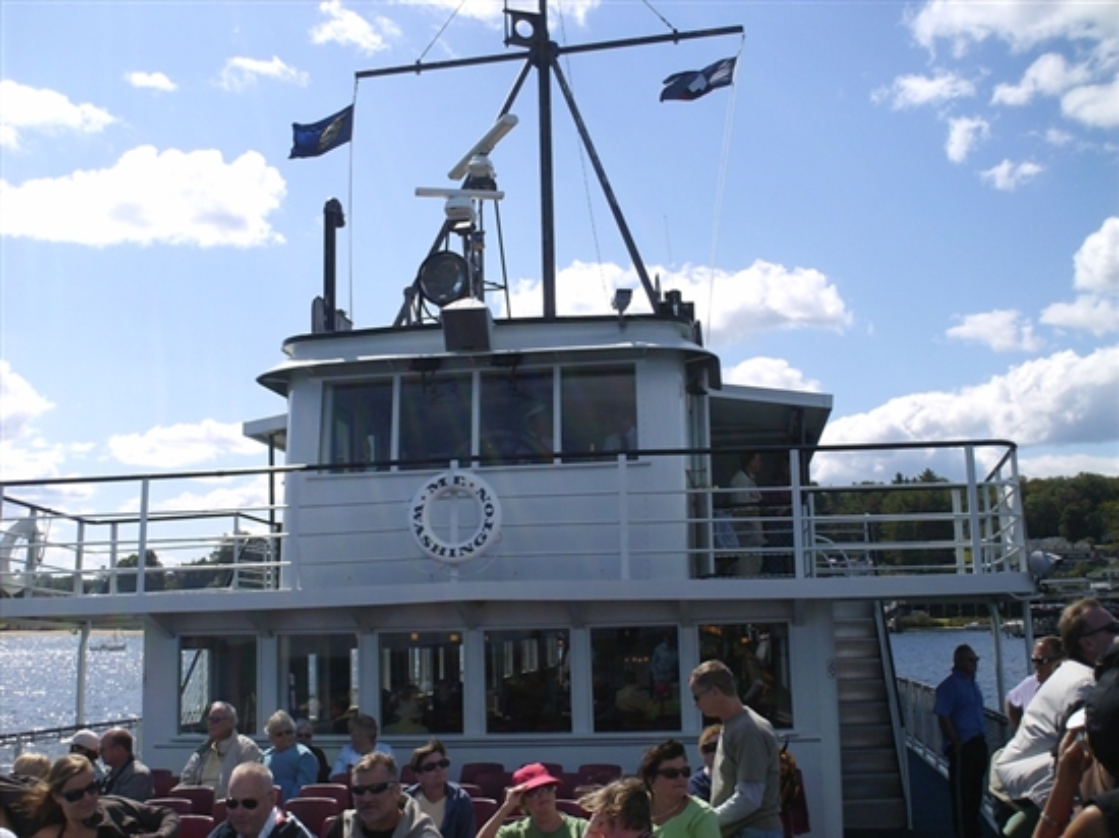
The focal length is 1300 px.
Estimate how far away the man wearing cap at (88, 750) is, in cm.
826.6
